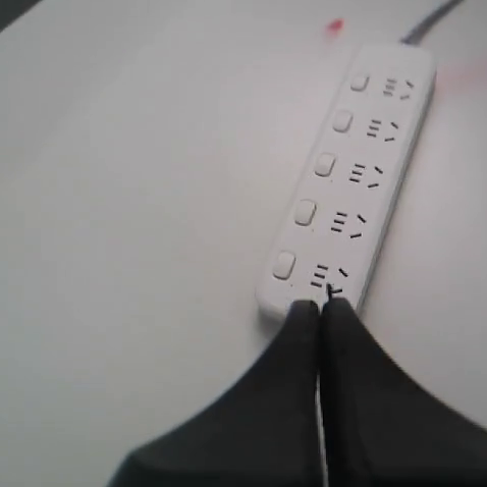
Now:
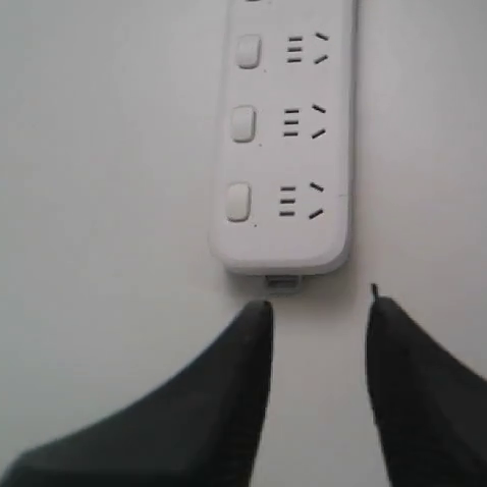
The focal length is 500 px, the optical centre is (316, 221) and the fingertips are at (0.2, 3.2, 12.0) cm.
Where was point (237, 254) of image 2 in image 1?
[273, 300]
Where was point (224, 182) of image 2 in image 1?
[278, 249]
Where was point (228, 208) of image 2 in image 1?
[276, 267]
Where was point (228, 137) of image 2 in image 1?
[291, 218]
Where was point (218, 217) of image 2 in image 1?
[266, 271]
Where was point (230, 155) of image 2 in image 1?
[289, 231]
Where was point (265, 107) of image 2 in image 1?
[324, 205]
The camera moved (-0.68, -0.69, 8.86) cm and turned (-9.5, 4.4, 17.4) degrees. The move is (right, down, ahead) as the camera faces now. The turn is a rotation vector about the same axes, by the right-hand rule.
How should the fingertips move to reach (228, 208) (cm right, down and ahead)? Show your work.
Same point in image 1: (276, 267)
Lens distortion: small
Without the rotation = (276, 267) rotated by (9.5, -4.4, -17.4) degrees = (241, 201)
Parallax in x = 241 − 228 = 13 px
Pixels from centre = 241 − 316 = -75 px
Depth = (focal length × move right − pixels from centre × move ahead) ÷ parallax = (500 × (-0.68) − (-75) × 8.86) ÷ 13 = (-340 − (-664.5)) ÷ 13 = 324.5 ÷ 13 = 25.0 cm
Right of the camera = (x − centre x) × depth ÷ focal length = (228 − 316) × 25.0 ÷ 500 = -4.4 cm
Down from the camera = (y − centre y) × depth ÷ focal length = (208 − 221) × 25.0 ÷ 500 = -0.7 cm
Offset = (right, down, depth) − fingertips = (-4.4, -0.7, 25.0) − (0.2, 3.2, 12.0) = (-4.6, -3.9, 13.0) cm
Between the fingers? no
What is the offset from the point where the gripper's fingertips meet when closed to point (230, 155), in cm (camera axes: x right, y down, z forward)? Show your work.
Same point in image 1: (289, 231)
Lens distortion: small
Without the rotation = (289, 231) rotated by (9.5, -4.4, -17.4) degrees = (242, 162)
Parallax in x = 242 − 230 = 12 px
Pixels from centre = 242 − 316 = -74 px
Depth = (focal length × move right − pixels from centre × move ahead) ÷ parallax = (500 × (-0.68) − (-74) × 8.86) ÷ 12 = (-340 − (-655.64)) ÷ 12 = 315.64 ÷ 12 = 26.3 cm
Right of the camera = (x − centre x) × depth ÷ focal length = (230 − 316) × 26.3 ÷ 500 = -4.5 cm
Down from the camera = (y − centre y) × depth ÷ focal length = (155 − 221) × 26.3 ÷ 500 = -3.5 cm
Offset = (right, down, depth) − fingertips = (-4.5, -3.5, 26.3) − (0.2, 3.2, 12.0) = (-4.7, -6.7, 14.3) cm
Between the fingers? no
